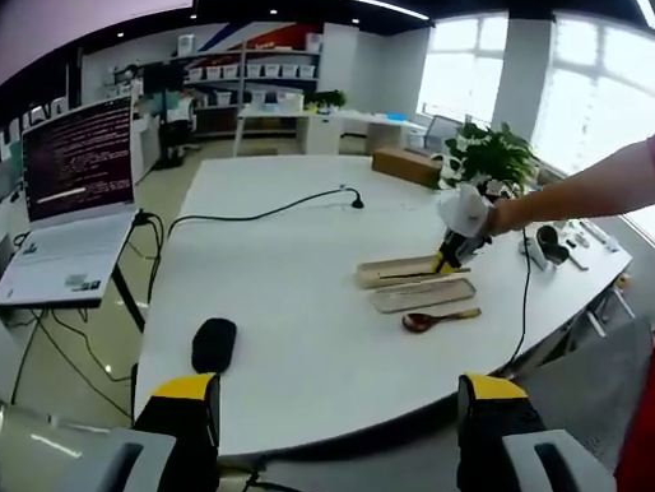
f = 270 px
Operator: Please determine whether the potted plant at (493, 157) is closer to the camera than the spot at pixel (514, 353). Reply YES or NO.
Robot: NO
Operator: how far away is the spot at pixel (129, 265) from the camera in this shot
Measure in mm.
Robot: 1789
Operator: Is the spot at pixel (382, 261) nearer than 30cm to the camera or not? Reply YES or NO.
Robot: NO
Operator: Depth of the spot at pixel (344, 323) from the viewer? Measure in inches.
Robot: 17.4
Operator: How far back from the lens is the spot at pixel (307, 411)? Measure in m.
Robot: 0.307
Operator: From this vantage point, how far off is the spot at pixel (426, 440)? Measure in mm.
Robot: 284
